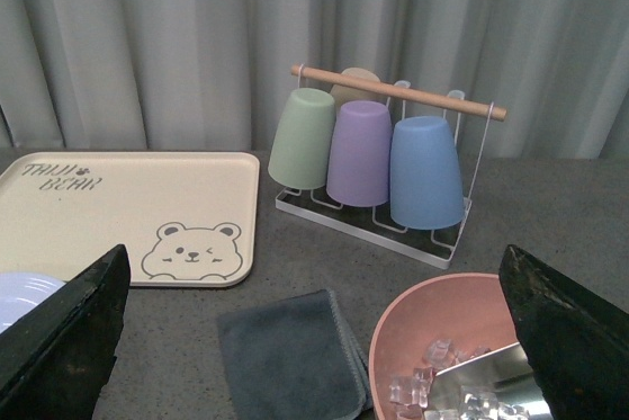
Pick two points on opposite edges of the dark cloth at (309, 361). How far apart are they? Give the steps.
Actual size ≈ 12.3 cm
Opposite edges: (227, 381), (360, 349)
Apparent size = √((360 − 227)² + (381 − 349)²) = 137 px
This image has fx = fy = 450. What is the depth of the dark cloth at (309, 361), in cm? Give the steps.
Depth = focal length × actual size ÷ apparent size = 450 × 12.3 ÷ 137 = 40.4 cm
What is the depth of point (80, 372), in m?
0.079
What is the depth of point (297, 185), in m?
0.550
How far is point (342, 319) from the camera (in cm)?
43.1
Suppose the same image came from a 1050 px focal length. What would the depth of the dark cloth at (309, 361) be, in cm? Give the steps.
Depth = focal length × actual size ÷ apparent size = 1050 × 12.3 ÷ 137 = 94.3 cm
